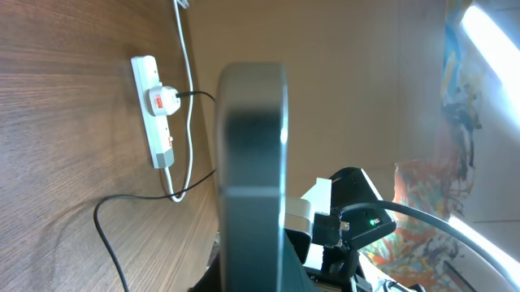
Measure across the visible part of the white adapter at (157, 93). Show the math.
Real size ≈ 20.1 cm
Edge pixels: (150, 56), (172, 163)
Size in pixels = √((172 − 150)² + (163 − 56)²) = 109 px
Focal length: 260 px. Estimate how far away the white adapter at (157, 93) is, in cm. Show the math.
Distance = focal length × real size ÷ size in pixels = 260 × 20.1 ÷ 109 = 47.9 cm
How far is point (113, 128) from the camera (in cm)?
37.4
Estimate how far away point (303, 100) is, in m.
0.844
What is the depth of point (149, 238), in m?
0.444
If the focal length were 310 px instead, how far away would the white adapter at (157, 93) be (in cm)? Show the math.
Distance = focal length × real size ÷ size in pixels = 310 × 20.1 ÷ 109 = 57.2 cm
